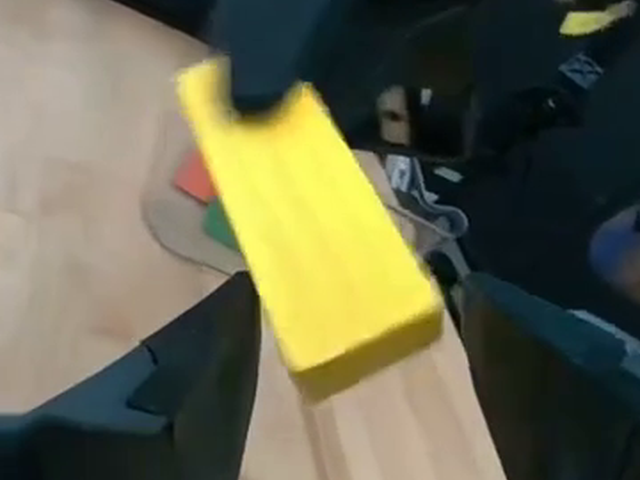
Aligning the claw with the yellow block at [347, 292] in the tool frame takes 0.4 centimetres to the left and 1.4 centimetres up.
